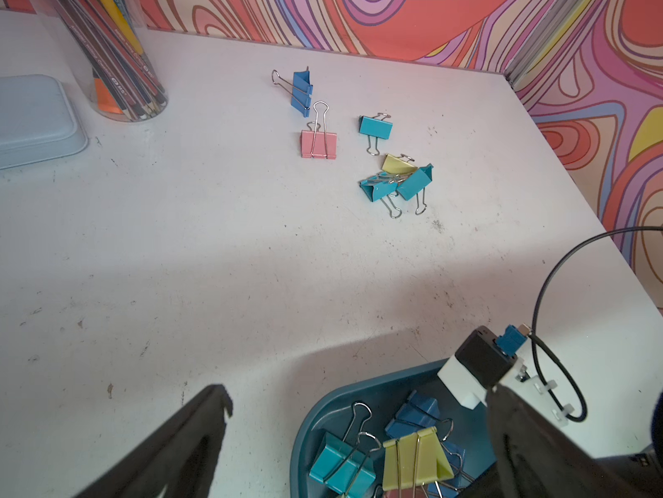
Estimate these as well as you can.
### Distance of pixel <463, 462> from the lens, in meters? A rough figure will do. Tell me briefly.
The camera sees pixel <463, 462> at a depth of 0.28 meters.

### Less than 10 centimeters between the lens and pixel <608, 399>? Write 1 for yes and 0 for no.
0

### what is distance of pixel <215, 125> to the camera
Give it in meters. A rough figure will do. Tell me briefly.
Pixel <215, 125> lies at roughly 0.39 meters from the camera.

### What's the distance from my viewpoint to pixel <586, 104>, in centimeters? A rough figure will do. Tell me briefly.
Looking through the camera, pixel <586, 104> is about 56 centimeters away.

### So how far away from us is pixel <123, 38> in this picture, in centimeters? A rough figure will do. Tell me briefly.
From the lens, pixel <123, 38> is about 30 centimeters away.

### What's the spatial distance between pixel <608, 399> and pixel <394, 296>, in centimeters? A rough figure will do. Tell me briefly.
The actual distance between pixel <608, 399> and pixel <394, 296> is close to 32 centimeters.

